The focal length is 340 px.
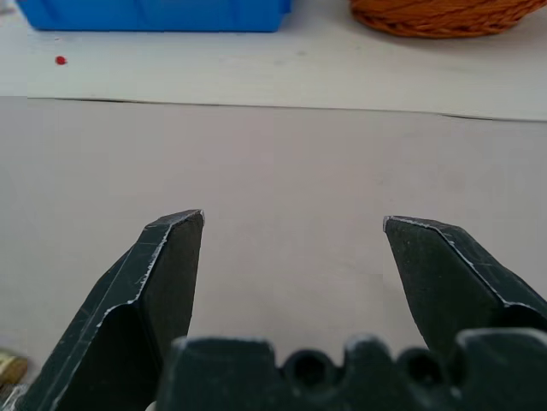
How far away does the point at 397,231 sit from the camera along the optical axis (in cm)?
9.6

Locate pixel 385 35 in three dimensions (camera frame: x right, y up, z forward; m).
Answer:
(0.122, 0.180, 0.361)

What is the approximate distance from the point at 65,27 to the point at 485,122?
1.537ft

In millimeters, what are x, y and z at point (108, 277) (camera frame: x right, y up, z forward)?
(-31, -14, 65)

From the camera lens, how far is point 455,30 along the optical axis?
0.328m

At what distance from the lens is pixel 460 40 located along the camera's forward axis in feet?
1.114

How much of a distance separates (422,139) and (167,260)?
20.3cm

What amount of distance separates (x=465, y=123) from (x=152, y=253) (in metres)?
0.240

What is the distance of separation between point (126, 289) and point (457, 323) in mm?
64

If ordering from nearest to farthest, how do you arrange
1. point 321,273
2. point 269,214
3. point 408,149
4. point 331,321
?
point 331,321 < point 321,273 < point 269,214 < point 408,149

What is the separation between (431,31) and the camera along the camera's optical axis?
1.086 feet

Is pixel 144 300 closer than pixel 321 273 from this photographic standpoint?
Yes

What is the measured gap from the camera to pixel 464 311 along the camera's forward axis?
2.62 inches

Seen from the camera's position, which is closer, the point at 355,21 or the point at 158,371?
the point at 158,371

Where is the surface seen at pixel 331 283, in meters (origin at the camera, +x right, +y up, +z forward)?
(0.025, -0.033, 0.140)

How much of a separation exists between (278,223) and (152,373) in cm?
11.6

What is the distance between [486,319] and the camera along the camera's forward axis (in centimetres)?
6.1

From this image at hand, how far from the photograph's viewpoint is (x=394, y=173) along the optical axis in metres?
0.201

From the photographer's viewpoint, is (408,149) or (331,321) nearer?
(331,321)

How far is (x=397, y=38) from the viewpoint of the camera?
354mm

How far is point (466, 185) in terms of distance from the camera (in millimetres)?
190

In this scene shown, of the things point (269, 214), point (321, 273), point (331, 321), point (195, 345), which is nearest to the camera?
point (195, 345)

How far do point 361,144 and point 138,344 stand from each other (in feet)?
0.637
